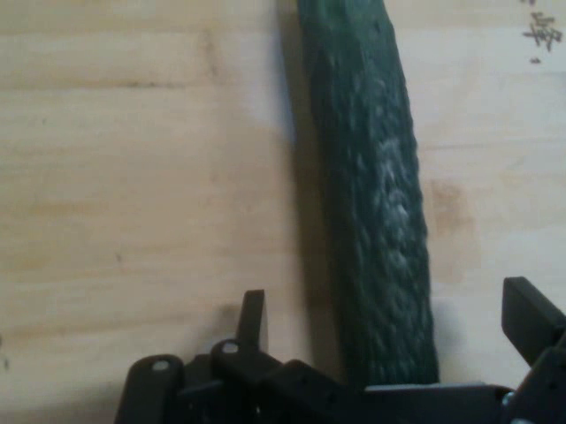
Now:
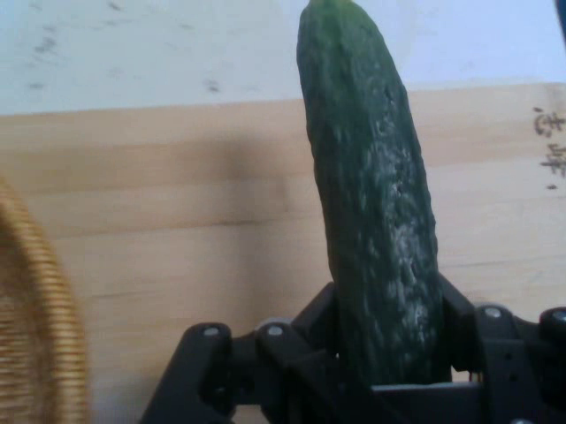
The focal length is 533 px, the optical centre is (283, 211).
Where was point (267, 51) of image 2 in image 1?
out of view
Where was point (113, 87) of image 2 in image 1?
out of view
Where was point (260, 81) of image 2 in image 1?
out of view
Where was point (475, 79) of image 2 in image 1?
out of view
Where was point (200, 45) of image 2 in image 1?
out of view
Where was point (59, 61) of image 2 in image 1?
out of view
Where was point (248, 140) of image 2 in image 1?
out of view
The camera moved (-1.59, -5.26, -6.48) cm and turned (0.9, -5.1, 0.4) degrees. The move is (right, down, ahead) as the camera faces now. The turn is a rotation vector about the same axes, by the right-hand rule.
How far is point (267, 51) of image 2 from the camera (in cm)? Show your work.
Same point in image 1: out of view, so can't triangulate
Depth ~ 30.5 cm
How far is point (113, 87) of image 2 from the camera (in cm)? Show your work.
Same point in image 1: out of view, so can't triangulate
Depth ~ 29.3 cm
